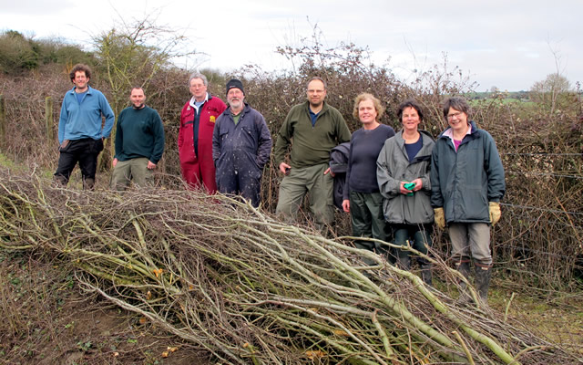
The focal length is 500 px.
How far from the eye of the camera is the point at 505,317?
289 centimetres

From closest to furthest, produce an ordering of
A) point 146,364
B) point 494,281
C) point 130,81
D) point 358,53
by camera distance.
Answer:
point 146,364, point 494,281, point 358,53, point 130,81

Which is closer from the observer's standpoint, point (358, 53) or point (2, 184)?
point (2, 184)

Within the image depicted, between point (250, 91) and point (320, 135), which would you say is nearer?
point (320, 135)

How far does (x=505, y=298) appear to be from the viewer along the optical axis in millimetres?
4699

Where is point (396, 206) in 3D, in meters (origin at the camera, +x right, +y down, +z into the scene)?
(0.92, 0.21, 4.36)

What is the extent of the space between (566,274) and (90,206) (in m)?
4.50

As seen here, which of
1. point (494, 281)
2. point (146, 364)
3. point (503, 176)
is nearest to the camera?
point (146, 364)

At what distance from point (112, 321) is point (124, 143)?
10.1 feet

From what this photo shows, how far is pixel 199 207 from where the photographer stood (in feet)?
13.1

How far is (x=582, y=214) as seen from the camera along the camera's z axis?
4.71 metres

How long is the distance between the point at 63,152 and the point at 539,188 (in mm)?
5643

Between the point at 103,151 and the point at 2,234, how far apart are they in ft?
15.8

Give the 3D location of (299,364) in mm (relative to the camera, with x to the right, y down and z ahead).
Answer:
(44, 1042, 2846)

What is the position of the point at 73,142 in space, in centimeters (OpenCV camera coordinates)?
(-284, -52, 646)

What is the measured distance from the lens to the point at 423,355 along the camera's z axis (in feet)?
8.55

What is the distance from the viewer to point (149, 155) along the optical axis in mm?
6348

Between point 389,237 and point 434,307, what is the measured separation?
1828mm

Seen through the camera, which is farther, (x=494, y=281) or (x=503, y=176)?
(x=494, y=281)

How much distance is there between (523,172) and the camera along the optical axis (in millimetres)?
4910

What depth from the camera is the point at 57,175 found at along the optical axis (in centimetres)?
644

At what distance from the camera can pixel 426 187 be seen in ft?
14.1

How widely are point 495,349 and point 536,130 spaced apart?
3.02m
